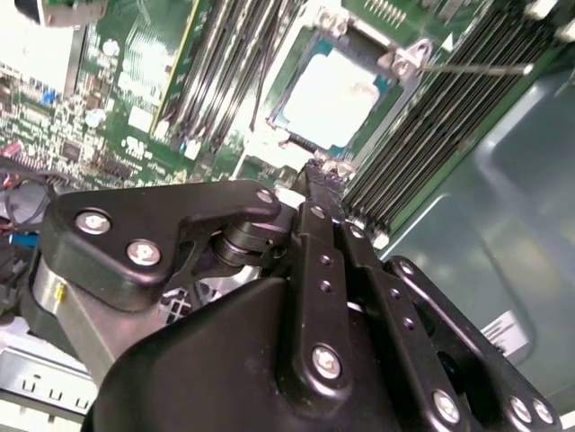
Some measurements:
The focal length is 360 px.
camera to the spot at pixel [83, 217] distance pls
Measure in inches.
3
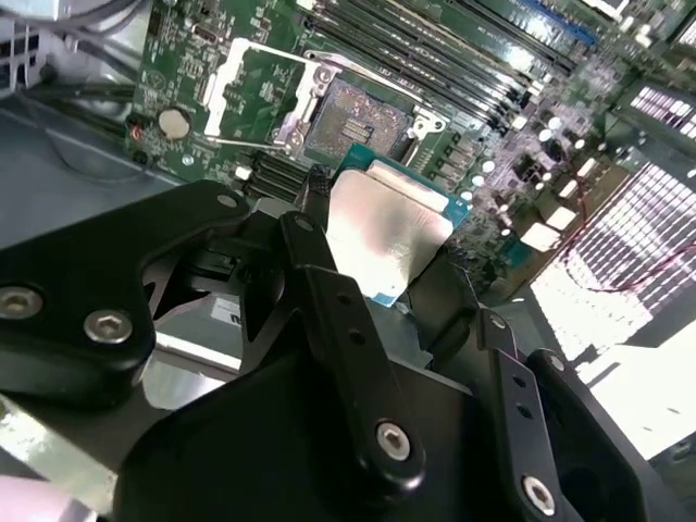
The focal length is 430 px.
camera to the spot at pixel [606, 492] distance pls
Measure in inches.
3
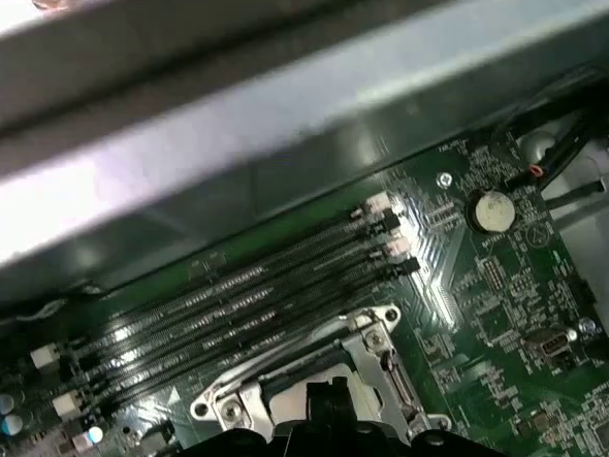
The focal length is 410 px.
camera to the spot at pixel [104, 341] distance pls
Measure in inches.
7
